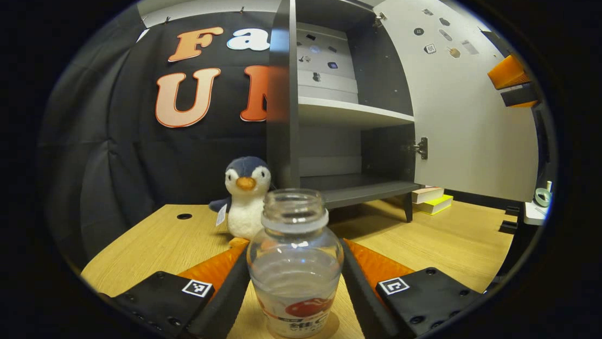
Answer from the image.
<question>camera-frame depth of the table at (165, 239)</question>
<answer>approximately 310 millimetres</answer>
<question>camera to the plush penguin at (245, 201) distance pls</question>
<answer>approximately 350 millimetres</answer>
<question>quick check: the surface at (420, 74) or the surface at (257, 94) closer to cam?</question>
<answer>the surface at (420, 74)</answer>
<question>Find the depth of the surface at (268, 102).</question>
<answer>approximately 533 millimetres</answer>
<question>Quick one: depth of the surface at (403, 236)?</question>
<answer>approximately 356 millimetres</answer>
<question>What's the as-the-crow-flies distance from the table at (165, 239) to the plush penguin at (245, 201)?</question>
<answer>approximately 267 millimetres</answer>
